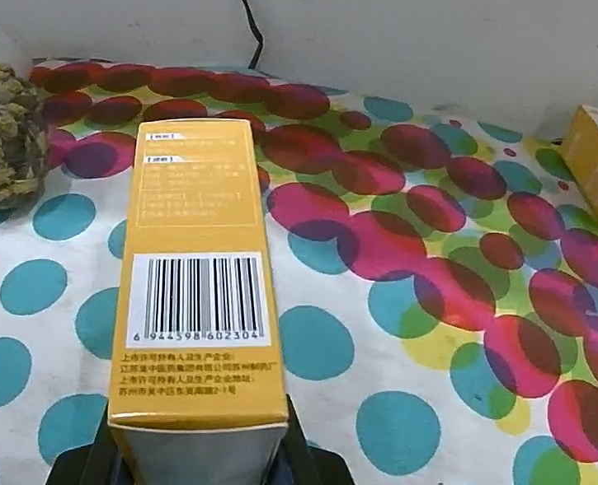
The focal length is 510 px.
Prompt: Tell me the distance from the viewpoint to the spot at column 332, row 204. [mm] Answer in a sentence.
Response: The z-distance from the camera to the spot at column 332, row 204 is 187 mm.

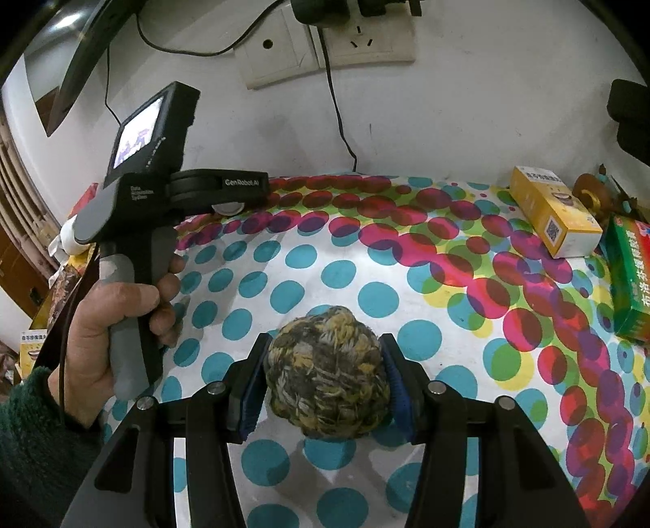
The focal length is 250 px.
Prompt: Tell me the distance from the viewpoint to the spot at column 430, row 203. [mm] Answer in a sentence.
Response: The z-distance from the camera to the spot at column 430, row 203 is 192 mm.

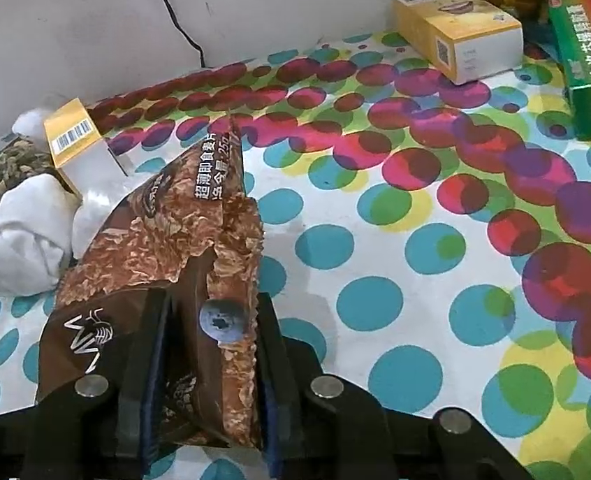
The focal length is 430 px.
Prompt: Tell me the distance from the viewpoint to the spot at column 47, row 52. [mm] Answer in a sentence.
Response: The z-distance from the camera to the spot at column 47, row 52 is 321 mm.

